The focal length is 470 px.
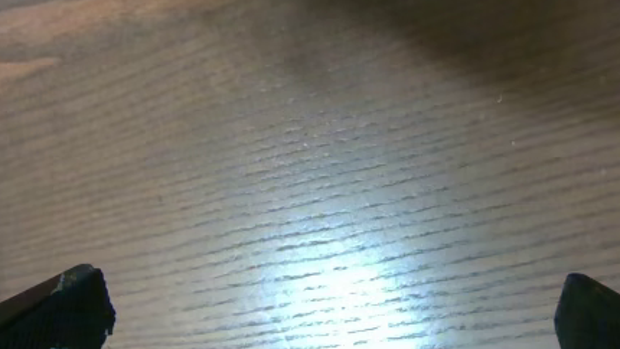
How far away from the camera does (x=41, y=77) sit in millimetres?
187

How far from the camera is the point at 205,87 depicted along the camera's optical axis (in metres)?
0.173

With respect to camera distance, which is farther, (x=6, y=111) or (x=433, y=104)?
(x=6, y=111)

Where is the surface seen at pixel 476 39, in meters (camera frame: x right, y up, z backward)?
(0.054, 0.044, -0.148)

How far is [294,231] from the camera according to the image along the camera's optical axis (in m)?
0.178

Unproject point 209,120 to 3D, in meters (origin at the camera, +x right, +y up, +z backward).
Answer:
(-0.037, 0.020, -0.175)

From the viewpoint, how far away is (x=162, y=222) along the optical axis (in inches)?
7.49

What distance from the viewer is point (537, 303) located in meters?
0.164

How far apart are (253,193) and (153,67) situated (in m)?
0.061

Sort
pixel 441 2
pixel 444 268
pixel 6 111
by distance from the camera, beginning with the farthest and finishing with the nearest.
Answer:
pixel 6 111
pixel 444 268
pixel 441 2

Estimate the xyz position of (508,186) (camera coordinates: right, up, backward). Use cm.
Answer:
(6.7, -0.4, -15.7)

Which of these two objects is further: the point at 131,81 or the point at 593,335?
the point at 131,81

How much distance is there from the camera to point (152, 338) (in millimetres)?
204

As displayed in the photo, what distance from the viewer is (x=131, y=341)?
207 mm

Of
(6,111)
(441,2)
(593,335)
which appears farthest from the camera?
(6,111)

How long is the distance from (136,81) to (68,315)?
11.2 cm

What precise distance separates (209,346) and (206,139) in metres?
0.086

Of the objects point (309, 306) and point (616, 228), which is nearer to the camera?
point (616, 228)

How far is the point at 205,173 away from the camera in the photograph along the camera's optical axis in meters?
0.181

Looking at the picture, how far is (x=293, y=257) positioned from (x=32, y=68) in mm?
128

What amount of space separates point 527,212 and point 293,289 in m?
0.089

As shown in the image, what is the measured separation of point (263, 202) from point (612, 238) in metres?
0.121

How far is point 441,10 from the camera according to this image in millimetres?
148
